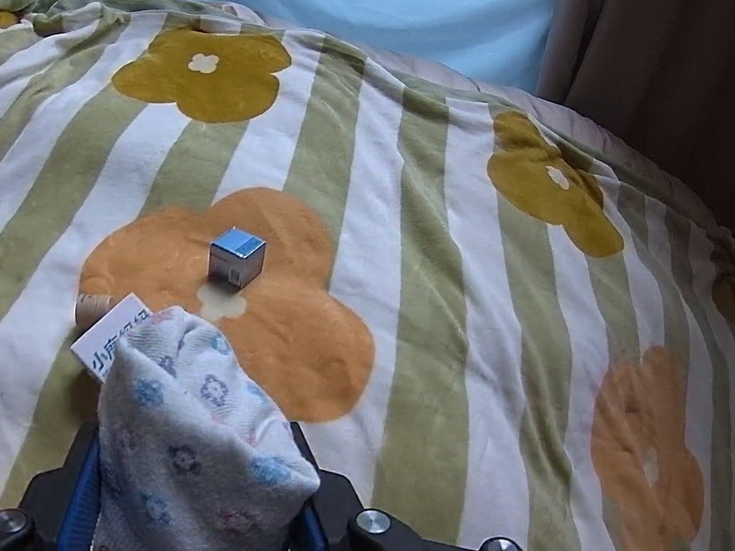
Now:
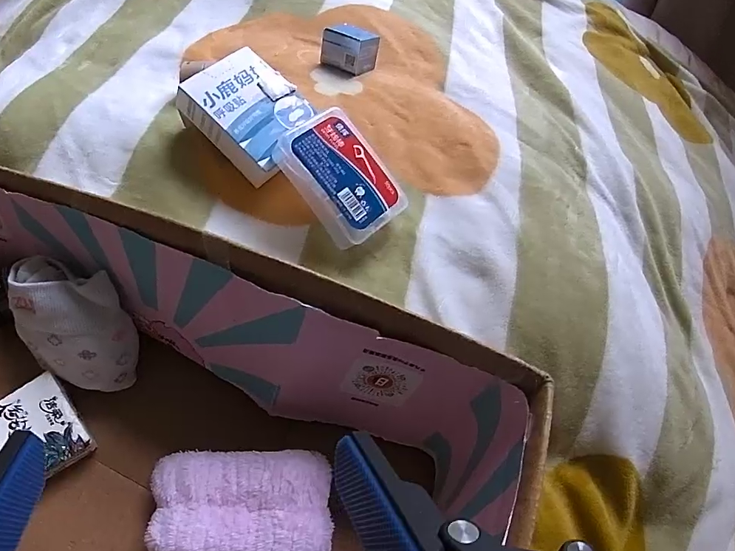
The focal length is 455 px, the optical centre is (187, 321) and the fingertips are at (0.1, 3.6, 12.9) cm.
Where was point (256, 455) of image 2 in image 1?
out of view
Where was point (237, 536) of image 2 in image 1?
out of view
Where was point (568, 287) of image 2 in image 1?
[421, 502]
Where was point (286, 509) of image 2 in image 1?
out of view
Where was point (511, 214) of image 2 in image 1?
[375, 436]
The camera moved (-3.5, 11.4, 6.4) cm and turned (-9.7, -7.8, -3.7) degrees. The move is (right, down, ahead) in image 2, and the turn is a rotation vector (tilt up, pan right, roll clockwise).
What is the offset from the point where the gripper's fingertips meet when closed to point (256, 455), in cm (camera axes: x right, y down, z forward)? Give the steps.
Same point in image 1: out of view, so can't triangulate
Depth ≈ 18.9 cm
Right of the camera ≈ 3.0 cm
Down from the camera ≈ 5.8 cm
From the fingertips = (right, down, depth) - fingertips = (3.0, 5.8, 18.9) - (0.1, 3.6, 12.9) = (2.9, 2.2, 6.0) cm
Between the fingers? no
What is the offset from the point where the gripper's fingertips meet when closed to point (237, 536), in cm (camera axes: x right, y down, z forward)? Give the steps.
Same point in image 1: out of view, so can't triangulate
Depth ≈ 17.1 cm
Right of the camera ≈ 2.0 cm
Down from the camera ≈ 8.8 cm
From the fingertips = (right, down, depth) - fingertips = (2.0, 8.8, 17.1) - (0.1, 3.6, 12.9) = (1.9, 5.2, 4.2) cm
Between the fingers? no
